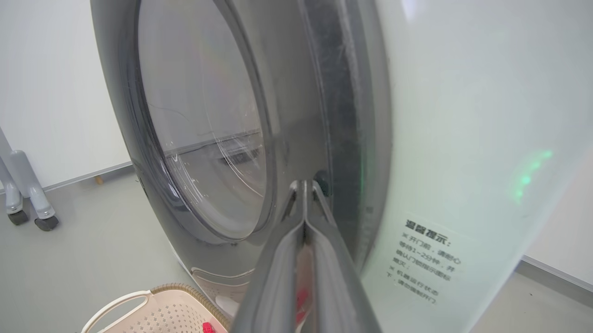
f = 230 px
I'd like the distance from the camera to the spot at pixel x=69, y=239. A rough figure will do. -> The depth is 28 in.
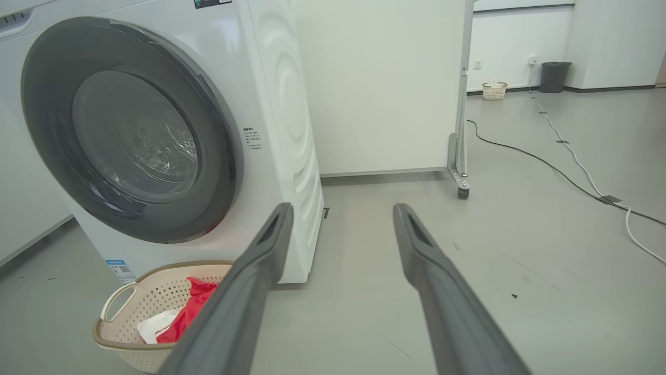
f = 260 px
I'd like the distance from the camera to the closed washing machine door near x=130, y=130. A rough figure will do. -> The depth is 21 in.
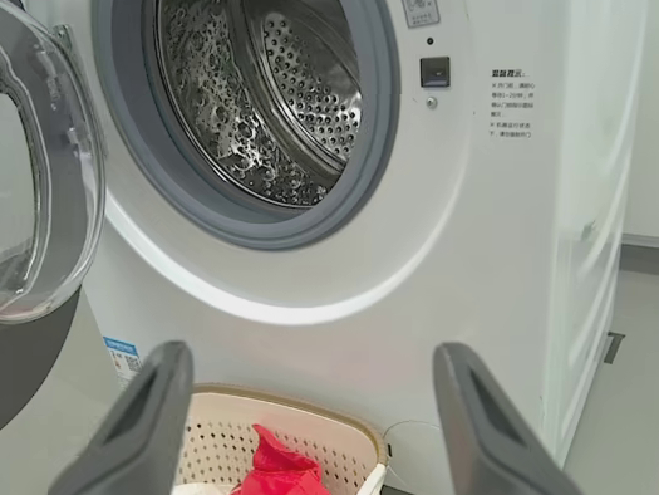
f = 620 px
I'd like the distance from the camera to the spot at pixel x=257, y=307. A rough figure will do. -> The depth is 25 in.
